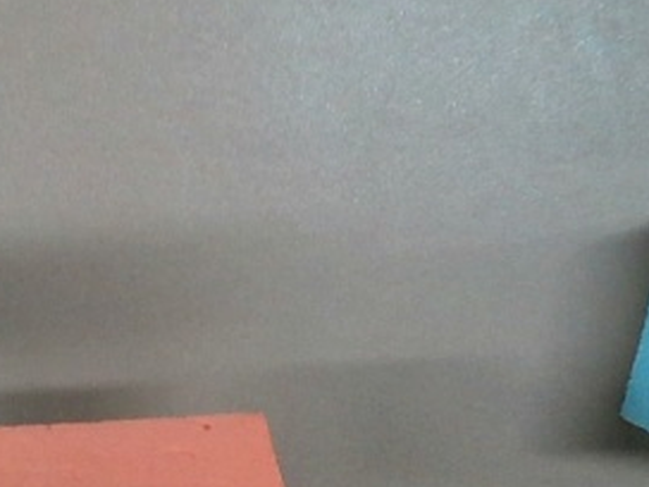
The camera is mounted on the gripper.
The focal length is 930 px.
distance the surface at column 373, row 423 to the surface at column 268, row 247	59 mm
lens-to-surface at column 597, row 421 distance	273 mm
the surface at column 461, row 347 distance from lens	267 mm
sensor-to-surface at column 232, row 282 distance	257 mm
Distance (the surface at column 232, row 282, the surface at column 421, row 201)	56 mm
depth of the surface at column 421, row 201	262 mm
